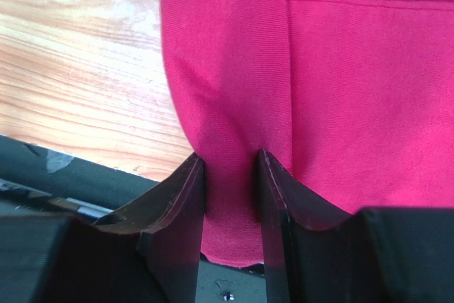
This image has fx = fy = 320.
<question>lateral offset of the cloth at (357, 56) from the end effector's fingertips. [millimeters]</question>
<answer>60 millimetres right.</answer>
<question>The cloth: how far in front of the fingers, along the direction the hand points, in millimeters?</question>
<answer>37 millimetres or so.</answer>
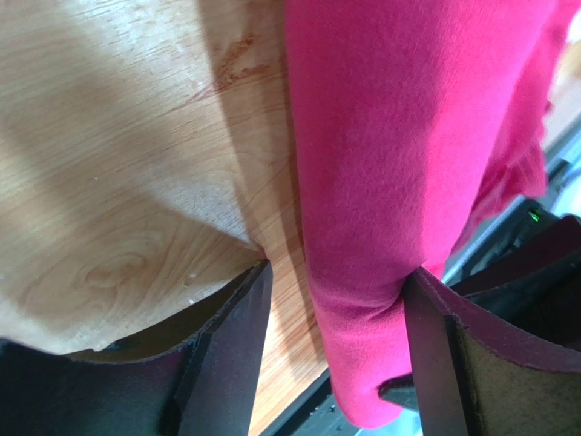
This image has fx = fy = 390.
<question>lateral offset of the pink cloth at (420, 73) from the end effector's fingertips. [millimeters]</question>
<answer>21 millimetres right.</answer>
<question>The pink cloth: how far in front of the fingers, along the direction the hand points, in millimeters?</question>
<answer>9 millimetres or so.</answer>
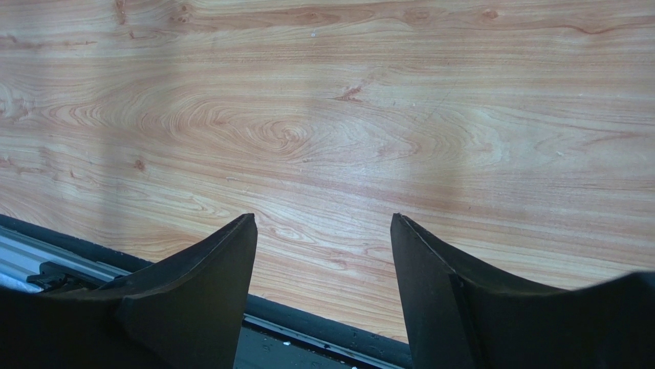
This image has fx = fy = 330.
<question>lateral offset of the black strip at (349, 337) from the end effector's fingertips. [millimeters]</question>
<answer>25 millimetres right.</answer>
